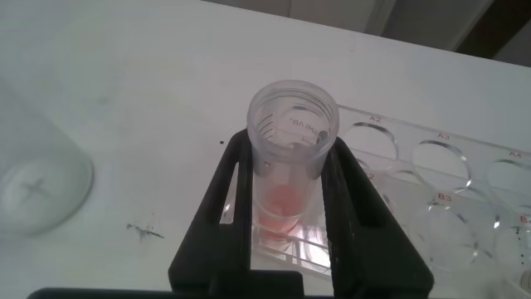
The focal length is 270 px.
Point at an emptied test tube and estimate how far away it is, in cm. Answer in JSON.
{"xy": [294, 113], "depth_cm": 12.5}
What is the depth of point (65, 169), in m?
0.203
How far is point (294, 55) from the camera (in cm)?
26.2
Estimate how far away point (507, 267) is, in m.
0.166
